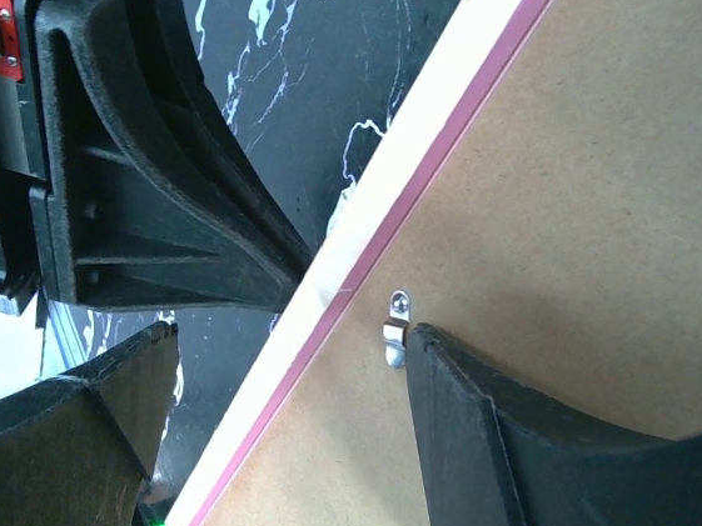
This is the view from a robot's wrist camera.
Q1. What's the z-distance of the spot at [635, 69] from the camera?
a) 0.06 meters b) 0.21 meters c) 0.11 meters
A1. c) 0.11 meters

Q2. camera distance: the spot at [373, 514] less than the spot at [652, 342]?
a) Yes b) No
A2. b) No

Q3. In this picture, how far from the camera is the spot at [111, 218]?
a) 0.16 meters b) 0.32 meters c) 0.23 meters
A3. a) 0.16 meters

